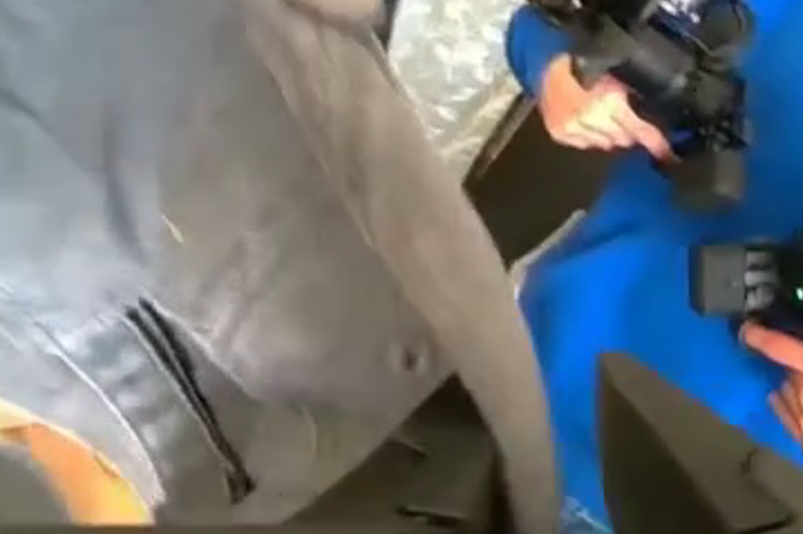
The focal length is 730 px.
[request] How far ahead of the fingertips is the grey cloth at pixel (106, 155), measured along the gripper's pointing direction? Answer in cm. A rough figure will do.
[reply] Still 5 cm.
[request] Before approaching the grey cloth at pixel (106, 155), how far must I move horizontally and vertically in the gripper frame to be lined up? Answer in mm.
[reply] Move the gripper 90 mm left and 26 mm up.
